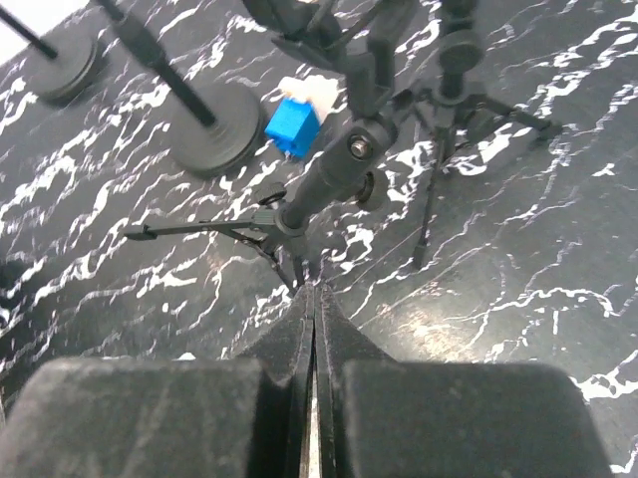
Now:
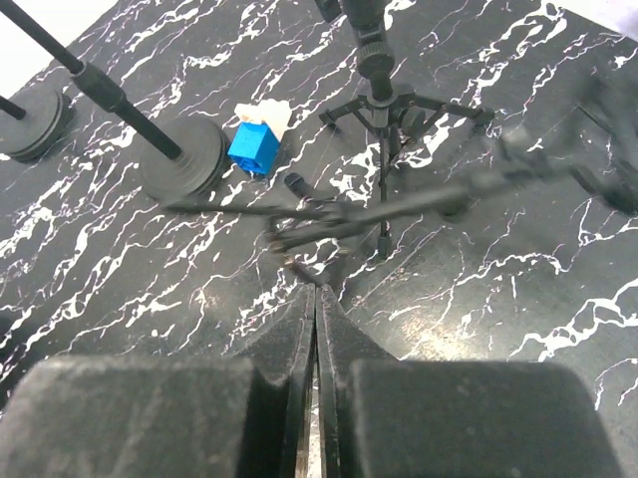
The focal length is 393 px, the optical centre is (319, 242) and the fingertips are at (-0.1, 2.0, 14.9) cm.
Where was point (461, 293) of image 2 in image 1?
[496, 319]
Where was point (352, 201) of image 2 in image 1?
[390, 201]
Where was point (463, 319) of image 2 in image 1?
[494, 347]
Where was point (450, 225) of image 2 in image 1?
[495, 244]
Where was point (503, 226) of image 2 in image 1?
[554, 254]
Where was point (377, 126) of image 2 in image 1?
[438, 126]
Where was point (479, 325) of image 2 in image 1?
[511, 357]
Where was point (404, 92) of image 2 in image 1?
[477, 91]
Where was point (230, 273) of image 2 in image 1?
[251, 258]
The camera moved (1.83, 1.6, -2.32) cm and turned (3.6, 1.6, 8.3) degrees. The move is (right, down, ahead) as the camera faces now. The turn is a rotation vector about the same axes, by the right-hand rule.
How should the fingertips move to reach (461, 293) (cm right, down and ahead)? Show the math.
In image 1: (496, 319)
Lens distortion: small
With the camera's turn undone = (496, 319) rotated by (-3.6, -1.6, -8.3) degrees = (496, 318)
Shift in x = 496 - 461 = 35 px
Pixels from centre = 496 - 319 = 177 px
Depth = (focal length · move right - pixels from centre · move ahead) / shift = (393 · 1.83 - 177 · (-2.32)) / 35 = (719.19 - (-410.64)) / 35 = 1129.83 / 35 = 32.3 cm
Right of the camera = (x - centre x) · depth / focal length = (461 - 319) · 32.3 / 393 = 11.7 cm
Down from the camera = (y - centre y) · depth / focal length = (293 - 242) · 32.3 / 393 = 4.2 cm
Offset = (right, down, depth) - fingertips = (11.7, 4.2, 32.3) - (-0.1, 2.0, 14.9) = (11.8, 2.2, 17.4) cm
Would the fingertips close on that exact spot? no
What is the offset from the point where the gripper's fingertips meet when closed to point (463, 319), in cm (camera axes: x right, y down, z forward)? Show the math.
In image 1: (494, 347)
Lens distortion: small
With the camera's turn undone = (494, 347) rotated by (-3.6, -1.6, -8.3) degrees = (499, 346)
Shift in x = 499 - 463 = 36 px
Pixels from centre = 499 - 319 = 180 px
Depth = (focal length · move right - pixels from centre · move ahead) / shift = (393 · 1.83 - 180 · (-2.32)) / 36 = (719.19 - (-417.6)) / 36 = 1136.79 / 36 = 31.6 cm
Right of the camera = (x - centre x) · depth / focal length = (463 - 319) · 31.6 / 393 = 11.6 cm
Down from the camera = (y - centre y) · depth / focal length = (319 - 242) · 31.6 / 393 = 6.2 cm
Offset = (right, down, depth) - fingertips = (11.6, 6.2, 31.6) - (-0.1, 2.0, 14.9) = (11.7, 4.2, 16.7) cm
Would the fingertips close on that exact spot? no
